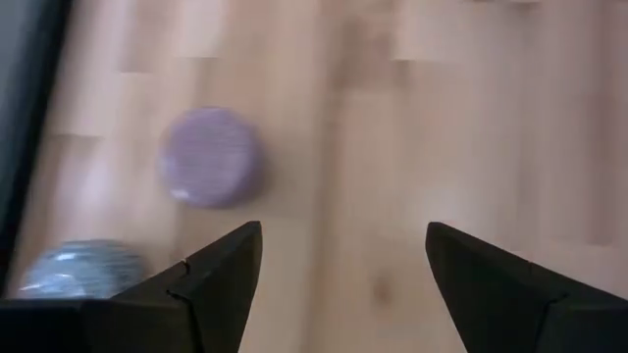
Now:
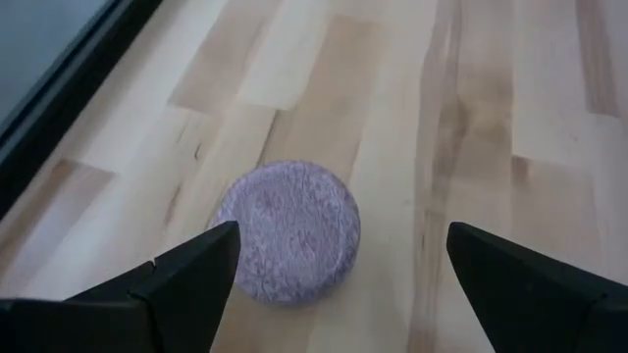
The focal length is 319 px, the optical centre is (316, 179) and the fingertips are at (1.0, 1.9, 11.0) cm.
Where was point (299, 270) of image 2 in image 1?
[212, 184]
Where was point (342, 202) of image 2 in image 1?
[238, 133]
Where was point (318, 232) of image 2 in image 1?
[223, 158]
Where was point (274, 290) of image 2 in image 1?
[197, 199]
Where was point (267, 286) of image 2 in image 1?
[192, 197]
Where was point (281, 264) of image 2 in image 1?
[200, 182]
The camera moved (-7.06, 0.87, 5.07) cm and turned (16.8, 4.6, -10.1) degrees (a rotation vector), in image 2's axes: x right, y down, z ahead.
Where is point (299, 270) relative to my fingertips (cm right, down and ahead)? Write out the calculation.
Match in image 1: (212, 184)
Lens distortion: small
Without the rotation = (212, 184) rotated by (-16.8, -4.6, 10.1) degrees = (170, 259)
Disparity in x = 170 - 299 = -129 px
Pixels from centre = 170 - 316 = -146 px
Depth = (focal length * move right - pixels from centre * move ahead) / disparity = (319 * (-7.06) - (-146) * 5.07) / (-129) = (-2252.14 - (-740.22)) / (-129) = -1511.92 / (-129) = 11.7 cm
Right of the camera = (x - centre x) * depth / focal length = (299 - 316) * 11.7 / 319 = -0.6 cm
Down from the camera = (y - centre y) * depth / focal length = (270 - 179) * 11.7 / 319 = 3.3 cm
From the fingertips = (right, down, depth) - fingertips = (-0.6, 3.3, 11.7) - (1.0, 1.9, 11.0) = (-1.6, 1.4, 0.7) cm
Between the fingers? maybe
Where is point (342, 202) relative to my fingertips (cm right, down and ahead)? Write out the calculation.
Match in image 1: (238, 133)
Lens distortion: small
Without the rotation = (238, 133) rotated by (-16.8, -4.6, 10.1) degrees = (212, 211)
Disparity in x = 212 - 342 = -130 px
Pixels from centre = 212 - 316 = -104 px
Depth = (focal length * move right - pixels from centre * move ahead) / disparity = (319 * (-7.06) - (-104) * 5.07) / (-130) = (-2252.14 - (-527.28)) / (-130) = -1724.86 / (-130) = 13.3 cm
Right of the camera = (x - centre x) * depth / focal length = (342 - 316) * 13.3 / 319 = 1.1 cm
Down from the camera = (y - centre y) * depth / focal length = (202 - 179) * 13.3 / 319 = 1.0 cm
From the fingertips = (right, down, depth) - fingertips = (1.1, 1.0, 13.3) - (1.0, 1.9, 11.0) = (0.1, -0.9, 2.3) cm
Between the fingers? no
